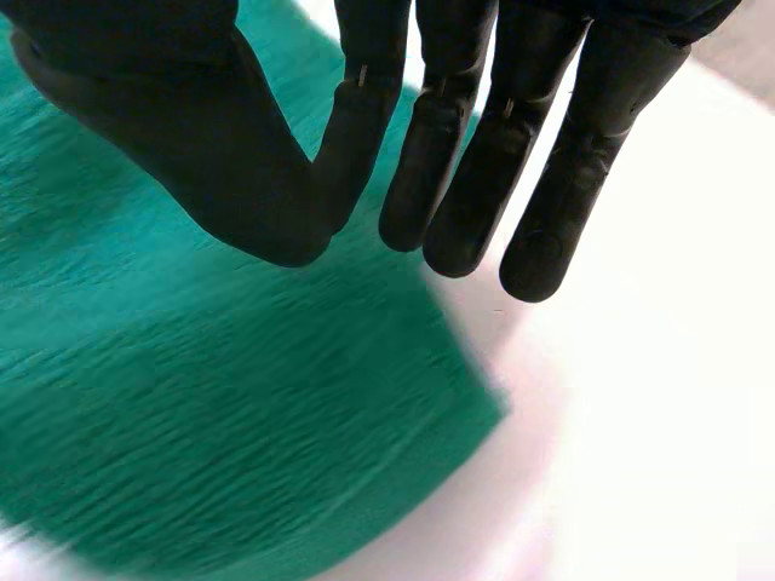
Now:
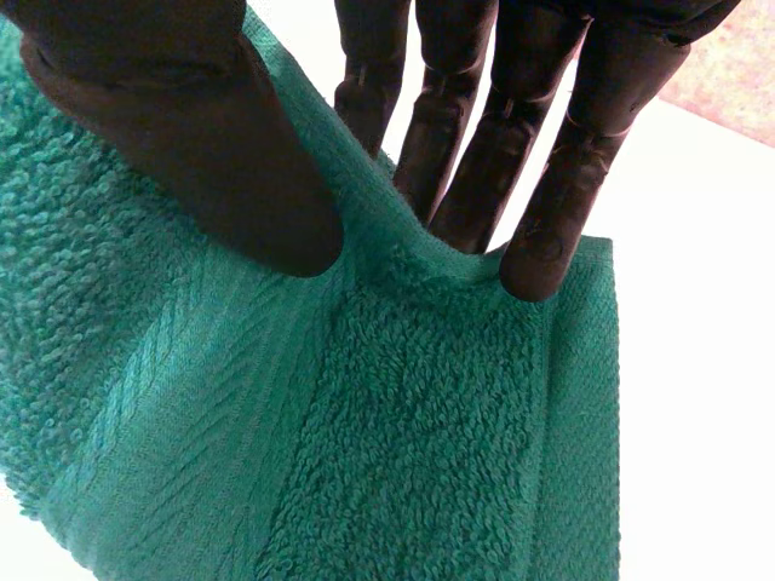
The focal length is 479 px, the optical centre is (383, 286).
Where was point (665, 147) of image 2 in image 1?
[742, 157]
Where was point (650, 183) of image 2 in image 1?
[716, 201]
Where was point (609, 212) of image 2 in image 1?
[660, 231]
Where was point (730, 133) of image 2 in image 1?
out of view
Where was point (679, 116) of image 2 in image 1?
[768, 120]
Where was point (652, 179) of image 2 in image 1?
[718, 196]
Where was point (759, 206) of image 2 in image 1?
out of view
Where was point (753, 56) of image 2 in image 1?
out of view
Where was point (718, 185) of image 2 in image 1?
out of view
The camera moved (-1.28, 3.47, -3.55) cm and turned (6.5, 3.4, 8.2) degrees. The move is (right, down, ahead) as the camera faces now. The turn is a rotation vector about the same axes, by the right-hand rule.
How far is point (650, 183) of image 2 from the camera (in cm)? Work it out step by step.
In image 1: (716, 201)
Lens distortion: small
Corrected for the turn = (716, 201) rotated by (-6.5, -3.4, -8.2) degrees = (659, 216)
Parallax in y = 216 - 183 = 33 px
Pixels from centre = 216 - 286 = -70 px
Depth = (focal length * move down - pixels from centre * move ahead) / parallax = (479 * 3.47 - (-70) * (-3.55)) / 33 = (1662.13 - 248.5) / 33 = 1413.63 / 33 = 42.8 cm
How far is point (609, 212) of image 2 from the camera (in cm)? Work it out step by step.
In image 1: (660, 231)
Lens distortion: small
Corrected for the turn = (660, 231) rotated by (-6.5, -3.4, -8.2) degrees = (614, 251)
Parallax in y = 251 - 212 = 39 px
Pixels from centre = 251 - 286 = -35 px
Depth = (focal length * move down - pixels from centre * move ahead) / parallax = (479 * 3.47 - (-35) * (-3.55)) / 39 = (1662.13 - 124.25) / 39 = 1537.88 / 39 = 39.4 cm
